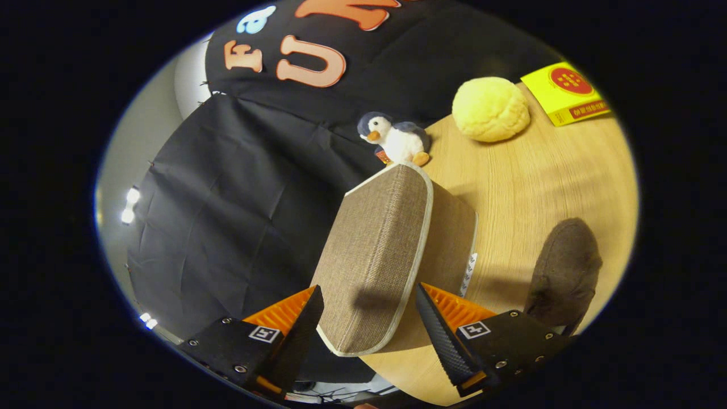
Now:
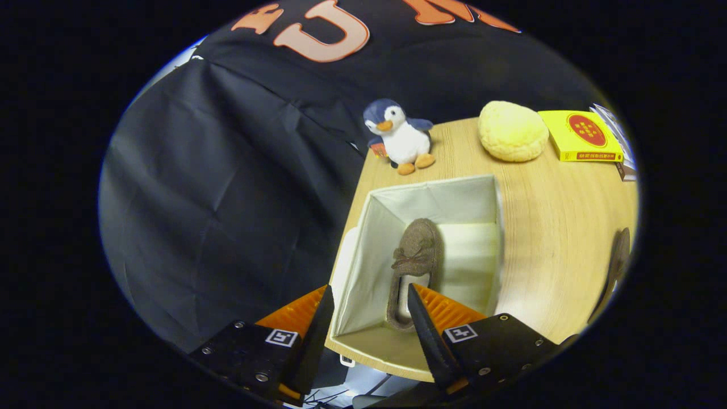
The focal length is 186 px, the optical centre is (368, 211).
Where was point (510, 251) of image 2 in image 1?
[487, 243]
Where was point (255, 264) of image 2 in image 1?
[303, 261]
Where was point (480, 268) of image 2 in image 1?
hidden
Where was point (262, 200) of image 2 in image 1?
[309, 209]
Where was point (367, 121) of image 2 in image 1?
[360, 135]
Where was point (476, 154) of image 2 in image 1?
[466, 142]
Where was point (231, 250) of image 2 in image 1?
[283, 249]
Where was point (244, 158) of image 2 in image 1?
[291, 176]
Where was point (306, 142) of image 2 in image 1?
[343, 156]
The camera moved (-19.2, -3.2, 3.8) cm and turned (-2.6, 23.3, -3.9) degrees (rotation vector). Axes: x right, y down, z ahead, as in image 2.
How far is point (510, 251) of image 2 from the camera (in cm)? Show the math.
In image 1: (487, 243)
Lens distortion: too large to triangulate
Depth ≈ 26.5 cm
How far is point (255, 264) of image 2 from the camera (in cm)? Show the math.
In image 1: (303, 261)
Lens distortion: too large to triangulate
Depth ≈ 62.0 cm
